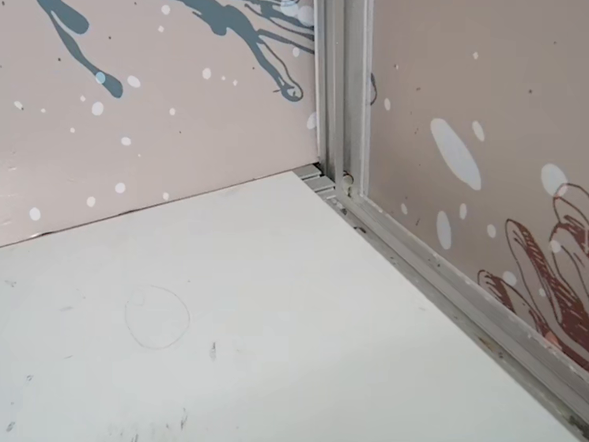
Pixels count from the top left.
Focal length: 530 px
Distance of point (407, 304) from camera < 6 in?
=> No
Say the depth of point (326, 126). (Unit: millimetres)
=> 579
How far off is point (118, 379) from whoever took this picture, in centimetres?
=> 28.6
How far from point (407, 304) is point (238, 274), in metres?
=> 0.116
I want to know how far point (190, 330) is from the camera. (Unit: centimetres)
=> 32.4
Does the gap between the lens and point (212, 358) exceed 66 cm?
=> No
